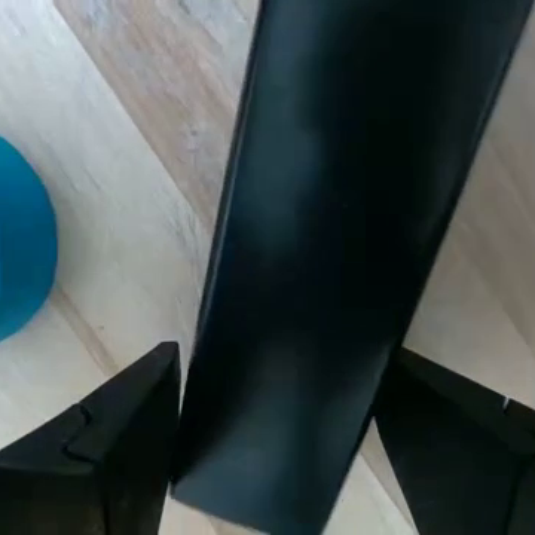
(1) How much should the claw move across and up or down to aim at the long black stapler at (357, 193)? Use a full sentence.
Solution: Centering the claw on the long black stapler at (357, 193) means moving it 0.009 metres right and 0.042 metres up.
